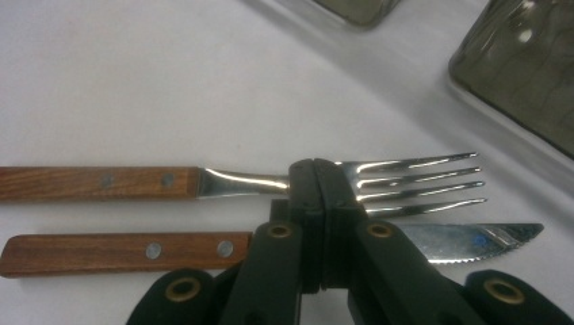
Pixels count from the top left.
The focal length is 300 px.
**distance the wood-handled knife located at (127, 252) and the wood-handled fork located at (224, 183)
Give it in cm. Roughly is fine. Number only.**
4

**What's the camera's distance to the wood-handled knife located at (127, 252), in cm? Roughly is fine. Number only.**
11

**Order point (375, 58) and the wood-handled fork located at (224, 183) by distance to the camera: which is closest?**
wood-handled fork located at (224, 183)

**How far from the camera would you say point (234, 218) is, in cm? Roughly is fine. Number only.**
12

**22 cm — is point (69, 241) closer than that to the camera?**
yep

**How far from the camera would you say point (443, 176) is, in cm? Roughly is fine. Number only.**
12

**what's the real distance point (443, 176) to point (69, 241)
Give it in cm. Roughly is fine. Number only.**
15

**Let me know the depth of point (238, 209). Give it in cm. Roughly is fine. Number only.**
12

